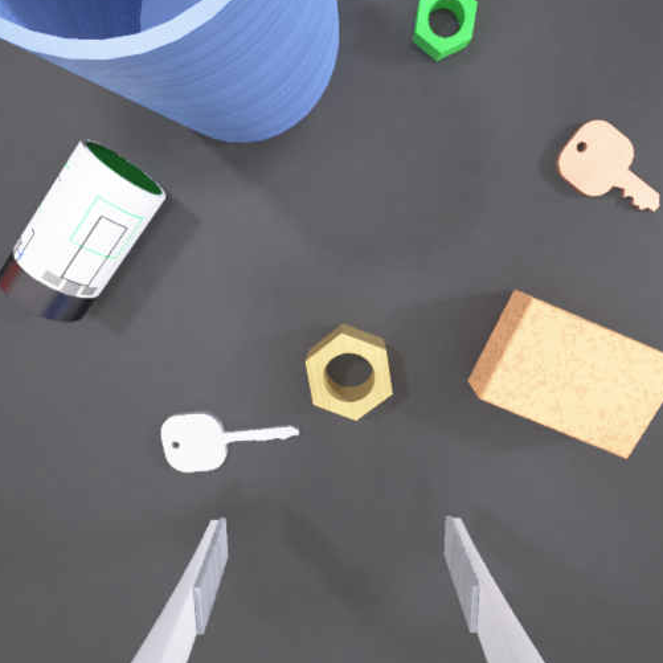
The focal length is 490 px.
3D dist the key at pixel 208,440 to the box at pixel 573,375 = 15.4cm
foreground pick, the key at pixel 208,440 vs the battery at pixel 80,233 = The battery
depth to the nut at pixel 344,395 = 20.5cm
